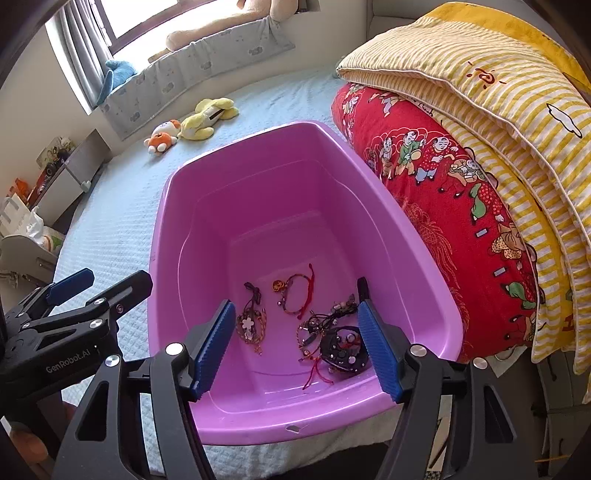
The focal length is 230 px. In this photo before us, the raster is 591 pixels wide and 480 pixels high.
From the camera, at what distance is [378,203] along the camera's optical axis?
0.681ft

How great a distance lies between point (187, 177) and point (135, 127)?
47.40 inches

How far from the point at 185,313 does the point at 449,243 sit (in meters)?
0.293

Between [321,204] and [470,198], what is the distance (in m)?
0.274

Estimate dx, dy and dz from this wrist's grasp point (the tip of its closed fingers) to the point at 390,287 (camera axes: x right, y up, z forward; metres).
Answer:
(0.102, -0.003, 0.105)

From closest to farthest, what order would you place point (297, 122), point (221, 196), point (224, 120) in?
point (297, 122) → point (221, 196) → point (224, 120)

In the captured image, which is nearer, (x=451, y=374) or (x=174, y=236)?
(x=451, y=374)

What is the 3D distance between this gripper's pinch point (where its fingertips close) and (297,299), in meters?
0.234

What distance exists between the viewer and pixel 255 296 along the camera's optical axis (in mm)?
367

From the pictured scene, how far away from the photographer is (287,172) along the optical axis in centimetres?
36.4

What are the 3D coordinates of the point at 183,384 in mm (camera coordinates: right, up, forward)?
(-40, -46, 62)

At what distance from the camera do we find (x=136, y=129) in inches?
37.94

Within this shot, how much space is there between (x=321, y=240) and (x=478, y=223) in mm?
277

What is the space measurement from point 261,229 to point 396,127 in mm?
304

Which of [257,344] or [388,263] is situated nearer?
[388,263]

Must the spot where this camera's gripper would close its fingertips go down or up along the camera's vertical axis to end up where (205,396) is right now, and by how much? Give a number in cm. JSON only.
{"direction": "down", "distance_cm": 11.3}

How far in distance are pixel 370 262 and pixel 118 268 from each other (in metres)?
0.626

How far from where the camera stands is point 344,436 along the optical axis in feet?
0.766

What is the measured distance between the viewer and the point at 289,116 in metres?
0.697

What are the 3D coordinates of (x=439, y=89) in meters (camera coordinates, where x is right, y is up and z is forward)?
(0.166, 0.191, 0.175)

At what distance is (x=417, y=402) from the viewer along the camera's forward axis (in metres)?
0.051

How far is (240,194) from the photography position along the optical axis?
14.74 inches

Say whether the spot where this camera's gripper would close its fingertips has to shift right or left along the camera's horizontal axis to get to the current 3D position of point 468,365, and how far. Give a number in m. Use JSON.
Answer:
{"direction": "right", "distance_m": 0.067}

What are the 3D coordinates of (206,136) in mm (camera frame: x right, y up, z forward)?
(-343, 437, 731)

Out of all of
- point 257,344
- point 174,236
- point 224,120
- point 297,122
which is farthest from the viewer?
point 224,120

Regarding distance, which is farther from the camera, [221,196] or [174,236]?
[221,196]

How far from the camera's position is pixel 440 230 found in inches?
8.02
